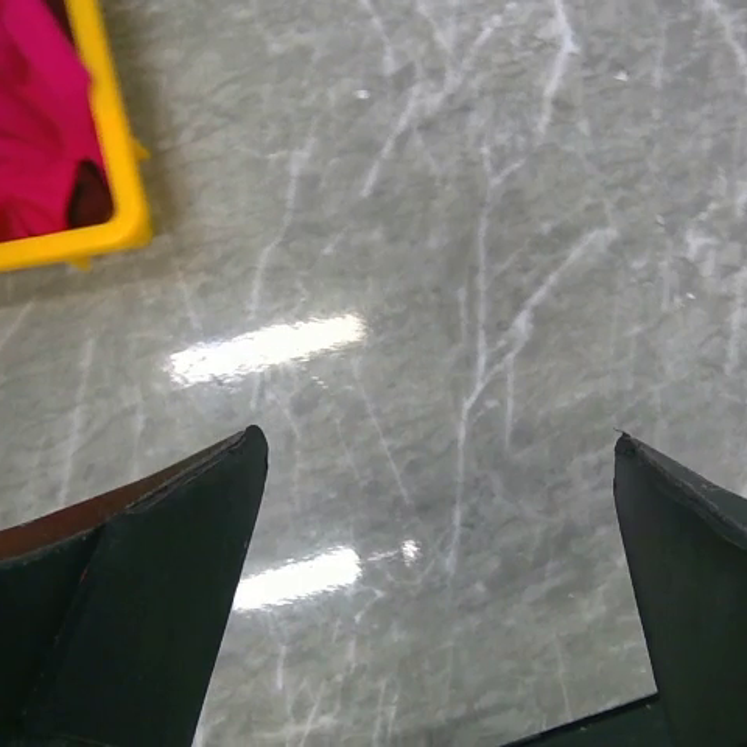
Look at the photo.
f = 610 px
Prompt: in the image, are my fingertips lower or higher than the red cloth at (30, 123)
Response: Lower.

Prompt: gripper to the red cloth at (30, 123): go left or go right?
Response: left

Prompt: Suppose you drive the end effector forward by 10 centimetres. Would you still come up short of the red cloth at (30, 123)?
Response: Yep.

